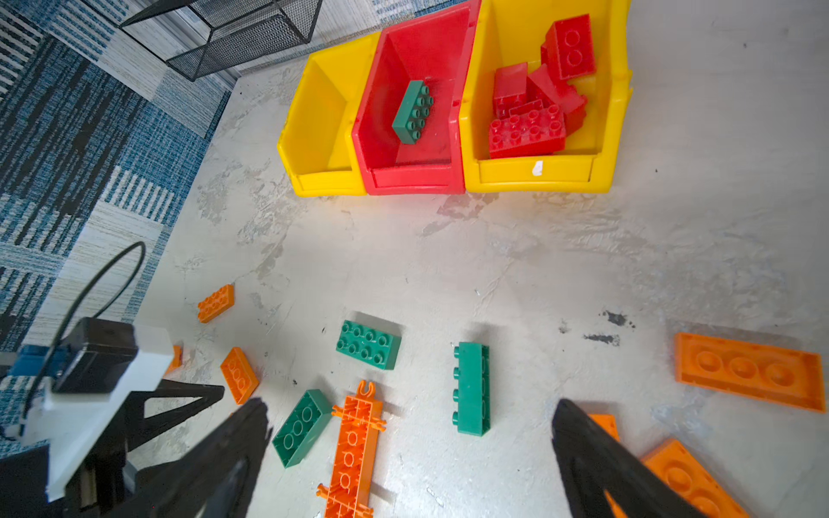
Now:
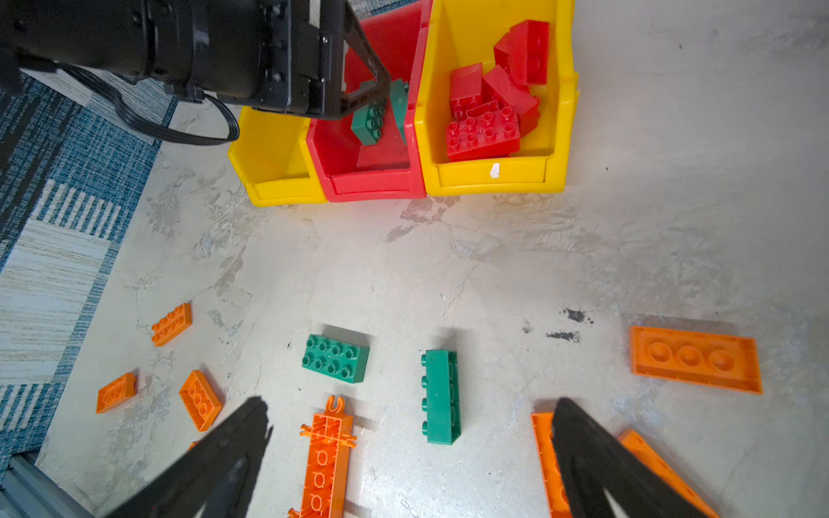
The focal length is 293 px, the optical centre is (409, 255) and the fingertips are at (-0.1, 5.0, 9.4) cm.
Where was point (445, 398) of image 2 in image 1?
[476, 391]
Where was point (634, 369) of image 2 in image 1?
[679, 377]
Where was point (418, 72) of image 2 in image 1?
[463, 70]
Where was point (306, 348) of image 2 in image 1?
[341, 333]
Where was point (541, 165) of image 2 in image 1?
[587, 164]
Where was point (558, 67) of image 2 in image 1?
[611, 65]
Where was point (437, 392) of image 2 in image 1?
[469, 384]
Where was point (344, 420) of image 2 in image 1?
[375, 404]
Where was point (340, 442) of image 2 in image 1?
[370, 424]
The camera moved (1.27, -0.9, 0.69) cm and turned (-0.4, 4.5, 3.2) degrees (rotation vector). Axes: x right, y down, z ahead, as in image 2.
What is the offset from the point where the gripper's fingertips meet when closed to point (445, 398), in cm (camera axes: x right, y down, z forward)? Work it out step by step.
Match in image 1: (476, 391)
Lens distortion: small
Corrected for the turn = (476, 391) rotated by (0.4, -4.5, -3.2) degrees = (459, 383)
Shift in y = 383 − 398 = -15 px
Pixels from centre = 383 − 255 = 128 px
Depth = (focal length × move down − pixels from centre × move ahead) ÷ shift = (293 × (-0.9) − 128 × 0.69) ÷ (-15) = (-263.7 − 88.32) ÷ (-15) = -352.02 ÷ (-15) = 23.5 cm
Right of the camera ≈ 2.8 cm
Down from the camera ≈ 10.8 cm
From the fingertips = (right, down, depth) − fingertips = (2.8, 10.8, 23.5) − (-0.1, 5.0, 9.4) = (2.9, 5.8, 14.1) cm
Would closing now pinch that exact spot? no
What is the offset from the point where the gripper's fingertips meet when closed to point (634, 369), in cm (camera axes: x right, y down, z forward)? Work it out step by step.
Match in image 1: (679, 377)
Lens distortion: small
Corrected for the turn = (679, 377) rotated by (0.4, -4.5, -3.2) degrees = (644, 353)
Shift in y = 353 − 369 = -16 px
Pixels from centre = 353 − 255 = 98 px
Depth = (focal length × move down − pixels from centre × move ahead) ÷ shift = (293 × (-0.9) − 98 × 0.69) ÷ (-16) = (-263.7 − 67.62) ÷ (-16) = -331.32 ÷ (-16) = 20.7 cm
Right of the camera ≈ 16.0 cm
Down from the camera ≈ 7.6 cm
From the fingertips = (right, down, depth) − fingertips = (16.0, 7.6, 20.7) − (-0.1, 5.0, 9.4) = (16.1, 2.6, 11.3) cm
Would closing now pinch that exact spot? no
